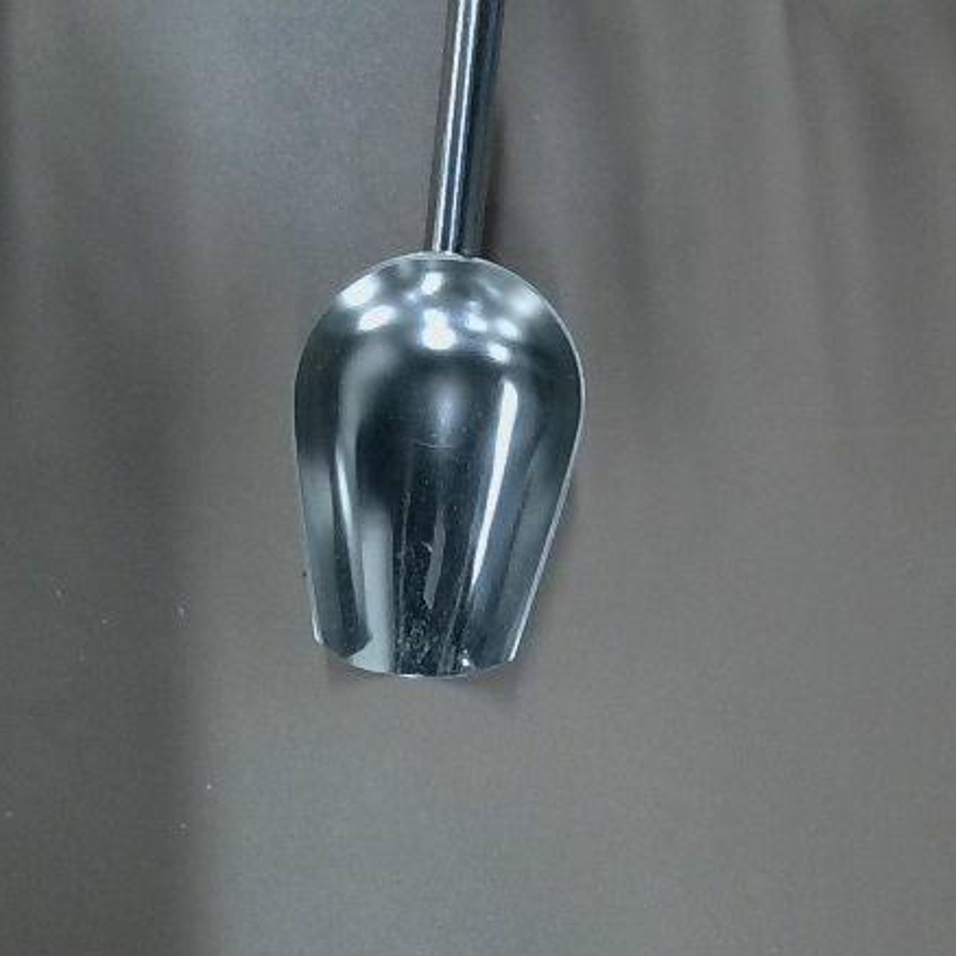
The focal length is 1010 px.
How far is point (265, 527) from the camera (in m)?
0.367
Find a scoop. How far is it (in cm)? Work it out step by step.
Pixel: (437, 492)
Opposite edges: (308, 339), (570, 339)
Span in pixels = 570 − 308 = 262 px
Real span ≈ 8.6 cm
Depth = focal length × real span ÷ span in pixels = 1010 × 8.6 ÷ 262 = 33.2 cm
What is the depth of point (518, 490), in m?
0.343
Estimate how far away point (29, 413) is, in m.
0.360
